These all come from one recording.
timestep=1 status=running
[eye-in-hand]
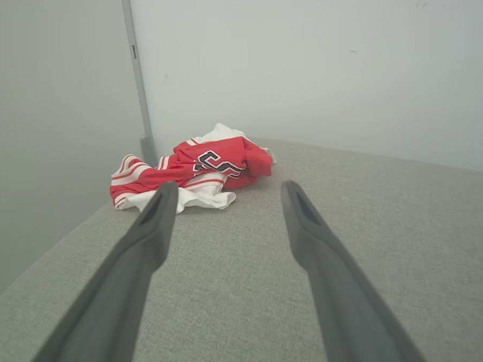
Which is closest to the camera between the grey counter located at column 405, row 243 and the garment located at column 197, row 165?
Between the garment located at column 197, row 165 and the grey counter located at column 405, row 243, the nearer to the camera turns out to be the grey counter.
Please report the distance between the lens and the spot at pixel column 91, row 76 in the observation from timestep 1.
From the look of it, the spot at pixel column 91, row 76 in the observation from timestep 1 is 64.4 cm from the camera.
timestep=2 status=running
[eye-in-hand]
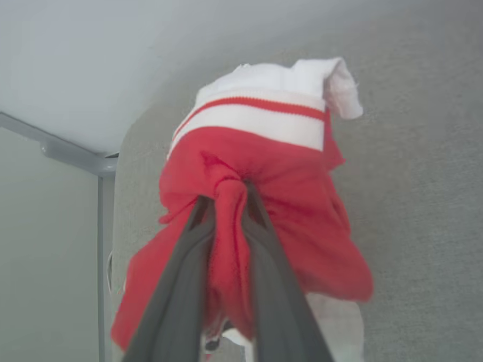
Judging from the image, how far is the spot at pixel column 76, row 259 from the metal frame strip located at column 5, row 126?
Taking depth into account, the spot at pixel column 76, row 259 and the metal frame strip located at column 5, row 126 are 33.2 cm apart.
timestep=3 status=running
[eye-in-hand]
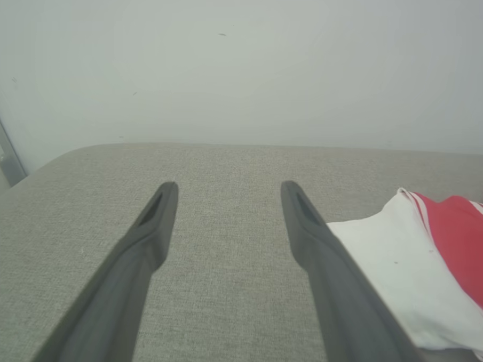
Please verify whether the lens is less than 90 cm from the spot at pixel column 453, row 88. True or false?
True
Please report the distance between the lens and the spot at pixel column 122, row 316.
The distance from the camera to the spot at pixel column 122, row 316 is 6.2 cm.
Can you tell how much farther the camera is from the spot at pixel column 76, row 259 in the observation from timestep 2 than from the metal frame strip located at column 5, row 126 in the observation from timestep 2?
Compared with the metal frame strip located at column 5, row 126 in the observation from timestep 2, the spot at pixel column 76, row 259 in the observation from timestep 2 is farther from the lens by 10.6 cm.
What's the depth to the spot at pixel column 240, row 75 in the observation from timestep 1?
Relative to the camera, the spot at pixel column 240, row 75 in the observation from timestep 1 sits at a depth of 67.9 cm.
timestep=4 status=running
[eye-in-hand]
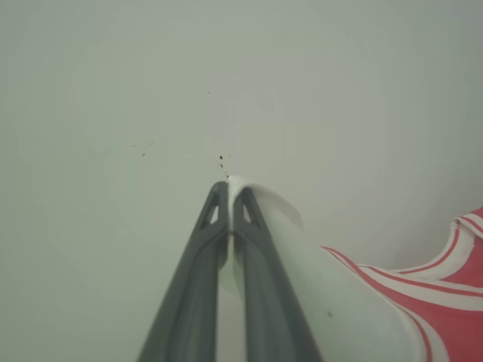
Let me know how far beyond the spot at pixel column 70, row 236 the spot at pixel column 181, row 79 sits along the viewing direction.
With the spot at pixel column 70, row 236 set to zero depth, the spot at pixel column 181, row 79 sits at 5.0 cm.
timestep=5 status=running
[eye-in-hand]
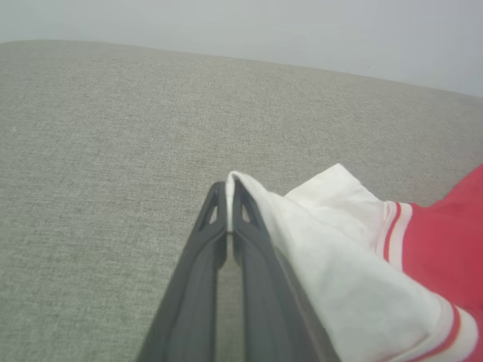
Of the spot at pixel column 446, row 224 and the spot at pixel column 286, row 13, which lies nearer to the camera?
Of the two, the spot at pixel column 446, row 224 and the spot at pixel column 286, row 13, the one nearest the camera is the spot at pixel column 446, row 224.
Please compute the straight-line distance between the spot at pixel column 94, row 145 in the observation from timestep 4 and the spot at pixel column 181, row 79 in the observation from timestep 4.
The Euclidean distance from the spot at pixel column 94, row 145 in the observation from timestep 4 to the spot at pixel column 181, row 79 in the observation from timestep 4 measures 15.3 cm.
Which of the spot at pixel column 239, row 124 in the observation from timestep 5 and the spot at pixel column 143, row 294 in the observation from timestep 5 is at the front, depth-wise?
From the camera's viewpoint, the closer of the spot at pixel column 239, row 124 in the observation from timestep 5 and the spot at pixel column 143, row 294 in the observation from timestep 5 is the spot at pixel column 143, row 294 in the observation from timestep 5.
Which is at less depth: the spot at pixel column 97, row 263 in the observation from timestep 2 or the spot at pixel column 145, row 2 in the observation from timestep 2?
When the spot at pixel column 97, row 263 in the observation from timestep 2 and the spot at pixel column 145, row 2 in the observation from timestep 2 are compared by distance to the camera, the closer is the spot at pixel column 145, row 2 in the observation from timestep 2.
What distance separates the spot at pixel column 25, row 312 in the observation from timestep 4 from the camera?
From the lens, the spot at pixel column 25, row 312 in the observation from timestep 4 is about 27.4 cm away.
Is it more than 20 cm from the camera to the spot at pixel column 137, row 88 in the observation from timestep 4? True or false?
True
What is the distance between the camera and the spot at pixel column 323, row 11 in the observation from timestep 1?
The camera sees the spot at pixel column 323, row 11 in the observation from timestep 1 at a depth of 54.1 cm.
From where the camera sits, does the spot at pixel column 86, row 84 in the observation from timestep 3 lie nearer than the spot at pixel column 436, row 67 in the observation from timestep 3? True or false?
False
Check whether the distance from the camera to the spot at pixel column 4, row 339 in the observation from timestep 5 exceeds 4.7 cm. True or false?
True
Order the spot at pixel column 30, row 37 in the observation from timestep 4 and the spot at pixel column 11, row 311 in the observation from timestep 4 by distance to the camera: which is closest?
Between the spot at pixel column 30, row 37 in the observation from timestep 4 and the spot at pixel column 11, row 311 in the observation from timestep 4, the lens is nearest to the spot at pixel column 11, row 311 in the observation from timestep 4.
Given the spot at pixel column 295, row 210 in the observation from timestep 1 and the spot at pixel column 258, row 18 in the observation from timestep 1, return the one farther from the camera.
Between the spot at pixel column 258, row 18 in the observation from timestep 1 and the spot at pixel column 295, row 210 in the observation from timestep 1, the one that lies farther from the camera is the spot at pixel column 258, row 18 in the observation from timestep 1.
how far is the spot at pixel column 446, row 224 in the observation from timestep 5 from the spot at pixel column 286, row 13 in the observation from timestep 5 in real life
From the spot at pixel column 286, row 13 in the observation from timestep 5 to the spot at pixel column 446, row 224 in the observation from timestep 5 it is 48.5 cm.
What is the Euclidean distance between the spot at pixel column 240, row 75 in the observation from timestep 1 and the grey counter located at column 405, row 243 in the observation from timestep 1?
The 3D distance between the spot at pixel column 240, row 75 in the observation from timestep 1 and the grey counter located at column 405, row 243 in the observation from timestep 1 comes to 56.1 cm.
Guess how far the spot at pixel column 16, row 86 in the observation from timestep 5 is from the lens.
The range from the camera to the spot at pixel column 16, row 86 in the observation from timestep 5 is 24.6 cm.
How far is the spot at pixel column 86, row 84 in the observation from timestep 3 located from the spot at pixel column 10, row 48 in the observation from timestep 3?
Taking depth into account, the spot at pixel column 86, row 84 in the observation from timestep 3 and the spot at pixel column 10, row 48 in the observation from timestep 3 are 18.7 cm apart.
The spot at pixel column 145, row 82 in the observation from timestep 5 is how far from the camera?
Seen from the camera, the spot at pixel column 145, row 82 in the observation from timestep 5 lies at a depth of 28.0 cm.
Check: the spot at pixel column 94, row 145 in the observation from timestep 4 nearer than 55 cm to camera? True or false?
True
